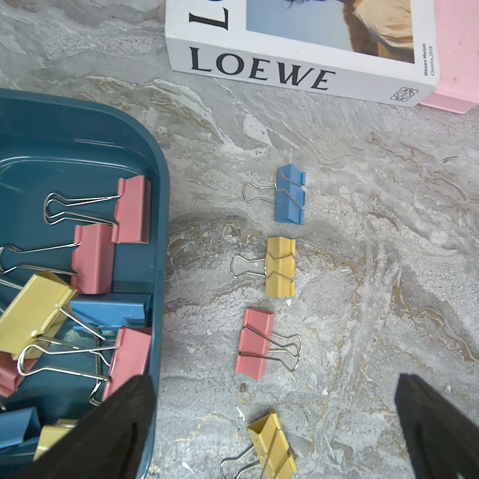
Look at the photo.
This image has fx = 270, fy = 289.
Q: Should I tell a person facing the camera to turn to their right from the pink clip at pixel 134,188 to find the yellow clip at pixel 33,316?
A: Yes.
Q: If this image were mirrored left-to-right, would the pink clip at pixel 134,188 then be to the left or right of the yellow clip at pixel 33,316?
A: Left.
